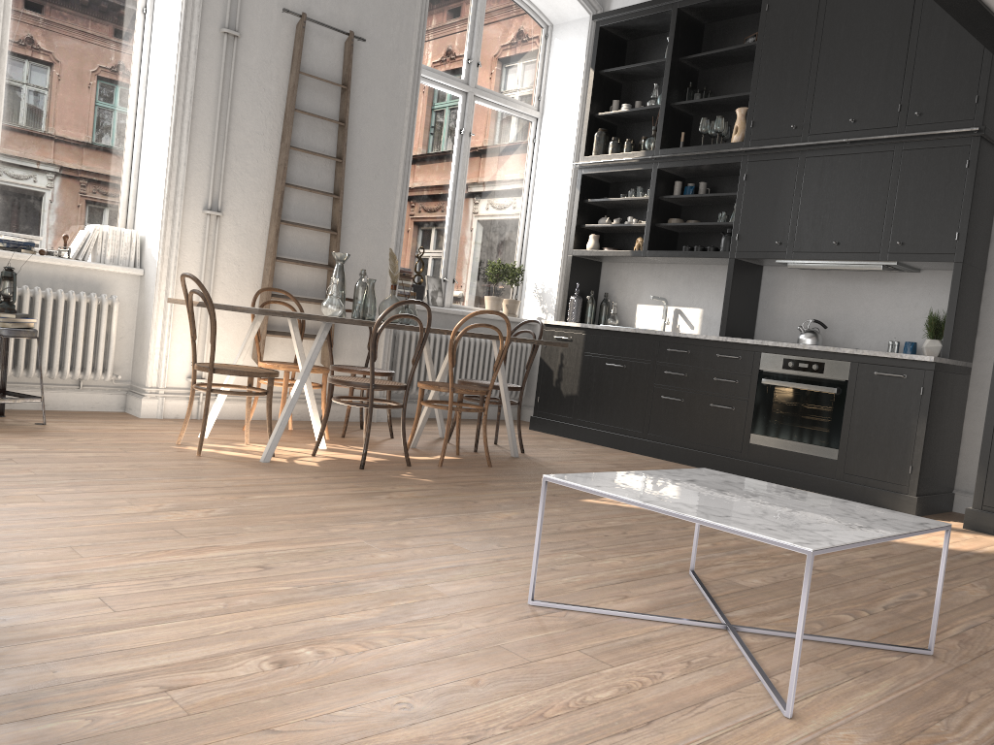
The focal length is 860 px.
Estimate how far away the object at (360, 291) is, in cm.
518.6
